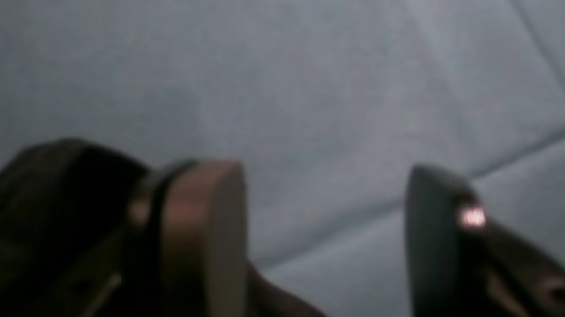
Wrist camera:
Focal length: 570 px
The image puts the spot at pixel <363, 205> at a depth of 266 millimeters.
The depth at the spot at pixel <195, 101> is 278 millimeters.
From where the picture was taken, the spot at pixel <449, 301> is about 89 millimeters away.
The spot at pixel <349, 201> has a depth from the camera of 266 millimeters.
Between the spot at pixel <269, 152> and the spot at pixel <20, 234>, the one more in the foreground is the spot at pixel <20, 234>.
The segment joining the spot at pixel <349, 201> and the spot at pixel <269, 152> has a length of 44 millimeters.
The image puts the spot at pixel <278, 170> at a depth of 268 millimeters.
